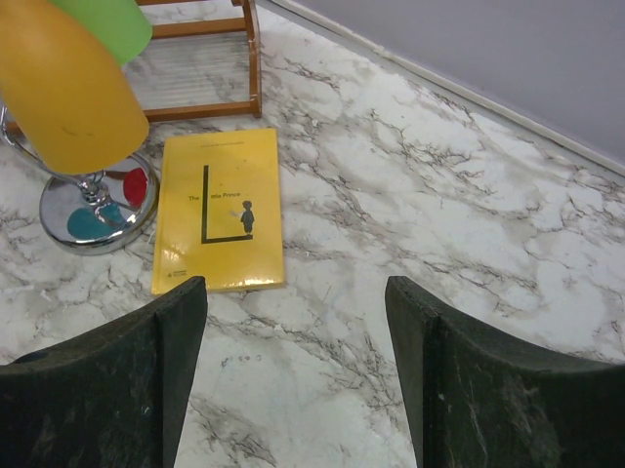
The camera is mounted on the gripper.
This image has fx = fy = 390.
To pick up the yellow book at pixel column 220, row 221, how wide is it across, in cm? No need to be exact. Answer in JSON.
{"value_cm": 15}
